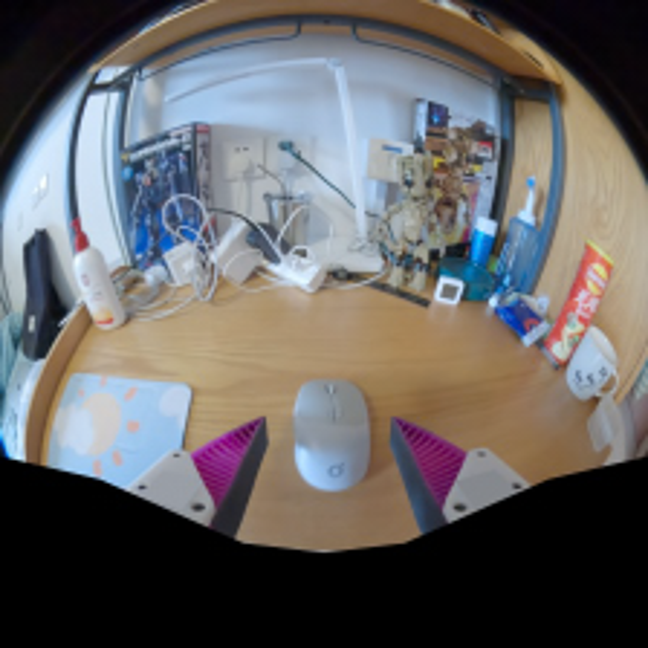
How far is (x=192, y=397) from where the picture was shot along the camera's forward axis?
9.54 inches

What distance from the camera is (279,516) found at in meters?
0.157

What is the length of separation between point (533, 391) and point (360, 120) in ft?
1.816

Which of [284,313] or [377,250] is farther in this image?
[377,250]

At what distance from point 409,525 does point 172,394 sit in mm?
273

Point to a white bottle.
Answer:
(102, 282)

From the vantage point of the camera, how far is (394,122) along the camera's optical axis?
1.224ft

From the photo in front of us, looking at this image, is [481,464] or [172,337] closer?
[481,464]

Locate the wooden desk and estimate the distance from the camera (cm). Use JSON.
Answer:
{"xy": [435, 363], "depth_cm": 29.5}

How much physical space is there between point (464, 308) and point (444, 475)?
0.373 metres

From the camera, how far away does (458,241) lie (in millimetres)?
483

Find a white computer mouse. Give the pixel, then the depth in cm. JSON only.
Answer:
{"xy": [331, 432], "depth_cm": 18.8}

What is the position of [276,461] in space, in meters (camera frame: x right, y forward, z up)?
(-0.043, 0.198, -0.123)

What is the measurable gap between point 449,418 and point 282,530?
0.650ft

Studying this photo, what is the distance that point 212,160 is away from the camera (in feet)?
1.298

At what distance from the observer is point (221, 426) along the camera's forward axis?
221 mm

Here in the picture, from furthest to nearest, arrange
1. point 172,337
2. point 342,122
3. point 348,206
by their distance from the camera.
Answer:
point 348,206 > point 342,122 > point 172,337

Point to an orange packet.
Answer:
[582, 299]

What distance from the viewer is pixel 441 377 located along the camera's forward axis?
276 millimetres

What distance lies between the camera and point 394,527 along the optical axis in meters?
0.147

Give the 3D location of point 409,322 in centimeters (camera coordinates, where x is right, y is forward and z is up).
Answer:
(12.3, 35.5, 0.1)
